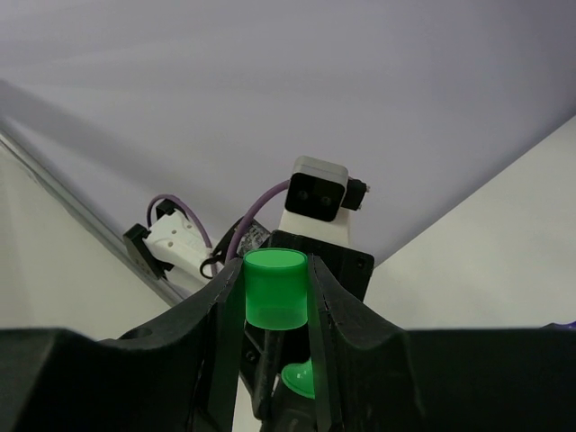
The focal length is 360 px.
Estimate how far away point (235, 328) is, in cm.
10.4
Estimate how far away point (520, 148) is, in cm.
70.9
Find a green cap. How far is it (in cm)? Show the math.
Pixel: (274, 272)
Endpoints: (275, 248), (275, 329)
Span in pixels = 329 - 248 = 81 px
True span: about 3.1 cm
Depth = focal length * true span / span in pixels = 360 * 3.1 / 81 = 13.8 cm
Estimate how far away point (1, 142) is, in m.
0.714
